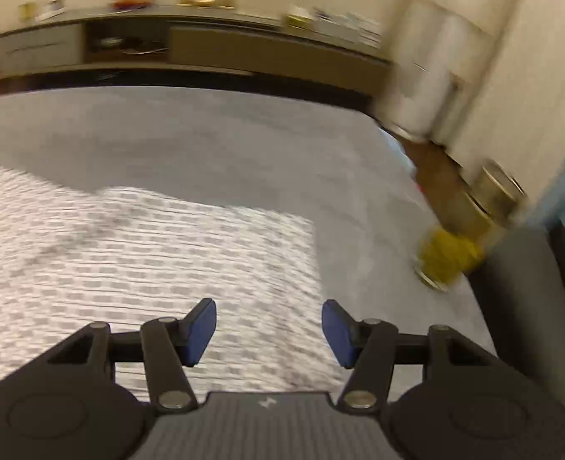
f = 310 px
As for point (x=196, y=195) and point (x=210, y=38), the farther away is point (x=210, y=38).
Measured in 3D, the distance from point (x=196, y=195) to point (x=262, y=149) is 15.0 cm.
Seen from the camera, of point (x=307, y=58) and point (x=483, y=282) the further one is point (x=307, y=58).
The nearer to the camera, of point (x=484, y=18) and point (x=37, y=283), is point (x=37, y=283).
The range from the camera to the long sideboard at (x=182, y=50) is 130.6 cm.
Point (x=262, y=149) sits 48.0 cm from the camera.
